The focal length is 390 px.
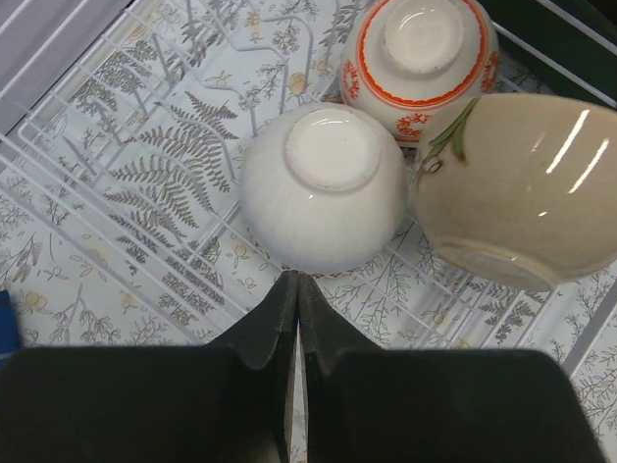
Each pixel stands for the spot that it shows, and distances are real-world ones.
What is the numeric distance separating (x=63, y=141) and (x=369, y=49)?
25.9 cm

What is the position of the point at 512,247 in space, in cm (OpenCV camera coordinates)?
(9.0, 0.7, 17.0)

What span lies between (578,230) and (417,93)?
13.1 cm

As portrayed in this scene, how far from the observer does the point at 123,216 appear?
0.311 metres

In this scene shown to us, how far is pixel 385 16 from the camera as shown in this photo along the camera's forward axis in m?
0.245

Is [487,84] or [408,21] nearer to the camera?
[408,21]

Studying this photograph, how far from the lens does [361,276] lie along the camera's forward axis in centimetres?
31.1

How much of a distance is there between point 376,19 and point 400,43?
33 millimetres

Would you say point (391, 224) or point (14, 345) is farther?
point (14, 345)

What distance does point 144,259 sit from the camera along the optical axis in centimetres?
31.0

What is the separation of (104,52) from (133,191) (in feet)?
0.417

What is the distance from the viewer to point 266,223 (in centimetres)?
23.4

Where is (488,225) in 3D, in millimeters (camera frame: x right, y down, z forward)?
(80, -3, 173)

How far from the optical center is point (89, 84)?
12.75 inches

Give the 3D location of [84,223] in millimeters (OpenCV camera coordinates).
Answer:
(-184, -7, 310)

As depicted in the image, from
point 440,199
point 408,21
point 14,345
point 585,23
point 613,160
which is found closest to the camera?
point 613,160

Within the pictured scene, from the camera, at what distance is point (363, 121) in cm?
22.5

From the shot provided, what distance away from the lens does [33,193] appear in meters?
0.314

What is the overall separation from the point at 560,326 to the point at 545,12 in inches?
9.23

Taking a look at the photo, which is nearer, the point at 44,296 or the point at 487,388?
the point at 487,388

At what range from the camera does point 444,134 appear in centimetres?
18.5

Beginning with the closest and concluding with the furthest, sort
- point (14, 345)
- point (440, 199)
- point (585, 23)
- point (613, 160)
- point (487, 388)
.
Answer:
point (487, 388)
point (613, 160)
point (440, 199)
point (585, 23)
point (14, 345)

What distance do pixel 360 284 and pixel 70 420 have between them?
288 mm
